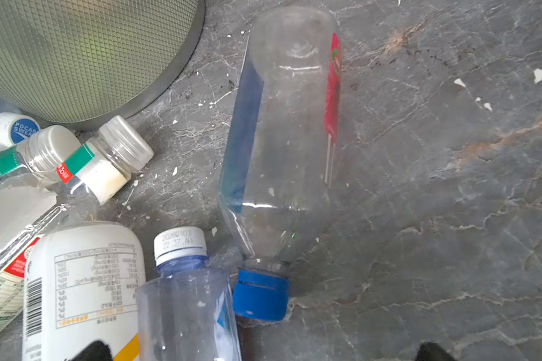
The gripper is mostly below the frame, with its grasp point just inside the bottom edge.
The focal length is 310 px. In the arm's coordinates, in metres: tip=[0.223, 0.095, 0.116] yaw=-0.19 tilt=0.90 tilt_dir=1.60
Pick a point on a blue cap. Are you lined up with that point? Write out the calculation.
Blue cap: pixel (261, 297)
Where the gripper would land, going straight down: (307, 335)
Gap right in the image ≈ -0.017 m
Gap up in the image ≈ 0.019 m
Image right, in the arm's axes = (cos(yaw), sin(yaw)) = (cos(-0.19), sin(-0.19)) = (0.982, -0.189)
Image up, in the arm's axes = (-sin(yaw), cos(yaw)) = (0.189, 0.982)
Move = gap right × image right + gap up × image up = -0.017 × (0.982, -0.189) + 0.019 × (0.189, 0.982) = (-0.013, 0.022) m
Target = tip + move = (0.223, 0.095) + (-0.013, 0.022) = (0.210, 0.117) m
Distance to move = √((-0.013)² + 0.022²) = 0.026 m
Lined up (within 0.02 m)? 0.026 ≥ 0.02, so no
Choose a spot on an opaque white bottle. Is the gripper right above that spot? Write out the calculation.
Opaque white bottle: pixel (81, 284)
Where the gripper would land, going straight down: (307, 335)
Gap right in the image ≈ -0.114 m
Gap up in the image ≈ 0.026 m
Image right, in the arm's axes = (cos(yaw), sin(yaw)) = (cos(-0.19), sin(-0.19)) = (0.982, -0.189)
Image up, in the arm's axes = (-sin(yaw), cos(yaw)) = (0.189, 0.982)
Move = gap right × image right + gap up × image up = -0.114 × (0.982, -0.189) + 0.026 × (0.189, 0.982) = (-0.107, 0.047) m
Target = tip + move = (0.223, 0.095) + (-0.107, 0.047) = (0.116, 0.142) m
Distance to move = √((-0.107)² + 0.047²) = 0.117 m
Lined up (within 0.02 m)? 0.117 ≥ 0.02, so no
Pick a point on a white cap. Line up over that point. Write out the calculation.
White cap: pixel (180, 245)
Where the gripper would land, going straight down: (307, 335)
Gap right in the image ≈ -0.068 m
Gap up in the image ≈ 0.048 m
Image right, in the arm's axes = (cos(yaw), sin(yaw)) = (cos(-0.19), sin(-0.19)) = (0.982, -0.189)
Image up, in the arm's axes = (-sin(yaw), cos(yaw)) = (0.189, 0.982)
Move = gap right × image right + gap up × image up = -0.068 × (0.982, -0.189) + 0.048 × (0.189, 0.982) = (-0.058, 0.060) m
Target = tip + move = (0.223, 0.095) + (-0.058, 0.060) = (0.165, 0.155) m
Distance to move = √((-0.058)² + 0.060²) = 0.083 m
Lined up before moving (within 0.02 m)? 0.083 ≥ 0.02, so no
